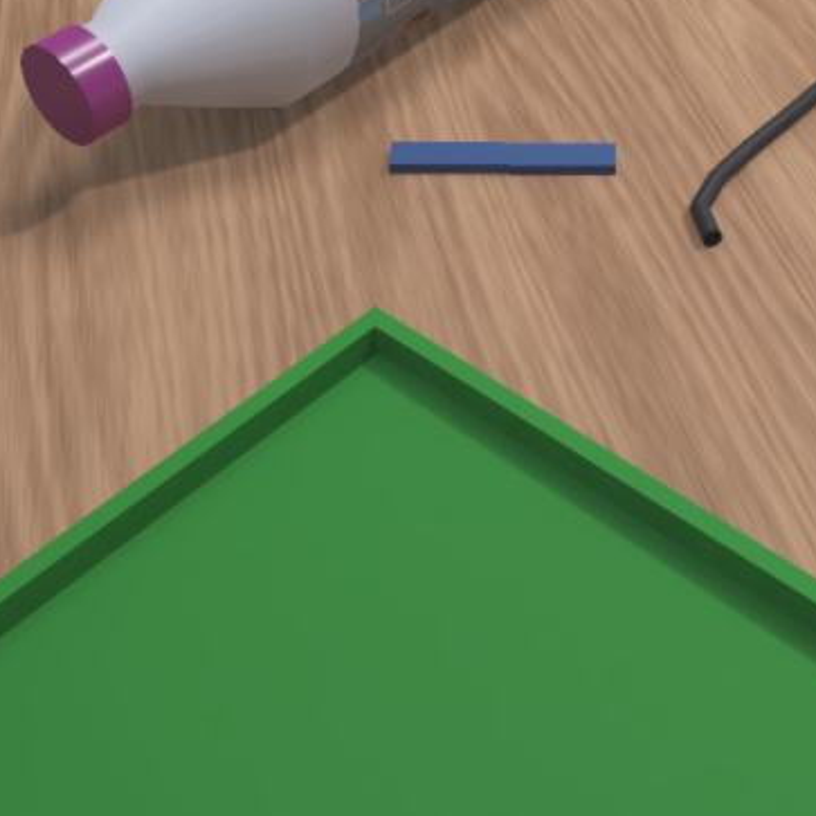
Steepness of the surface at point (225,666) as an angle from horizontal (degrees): 0
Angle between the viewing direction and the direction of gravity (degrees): 44
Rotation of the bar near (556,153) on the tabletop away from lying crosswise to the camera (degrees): 4
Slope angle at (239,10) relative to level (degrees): 66
